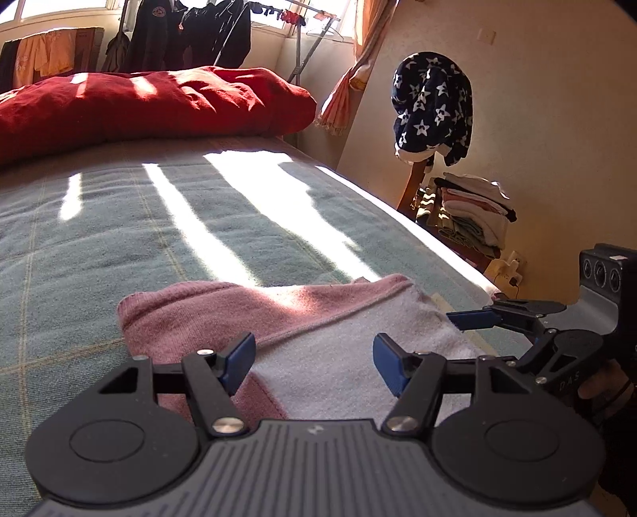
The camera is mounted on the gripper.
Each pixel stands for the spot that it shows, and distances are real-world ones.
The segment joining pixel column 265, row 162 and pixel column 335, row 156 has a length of 1479 millimetres.
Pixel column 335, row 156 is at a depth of 1920 millimetres.
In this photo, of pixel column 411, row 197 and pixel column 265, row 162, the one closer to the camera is pixel column 265, row 162.
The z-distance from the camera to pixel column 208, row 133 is 606 millimetres.
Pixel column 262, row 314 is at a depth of 196 millimetres.
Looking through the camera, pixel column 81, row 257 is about 228 millimetres away.
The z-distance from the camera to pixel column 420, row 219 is 885 millimetres.
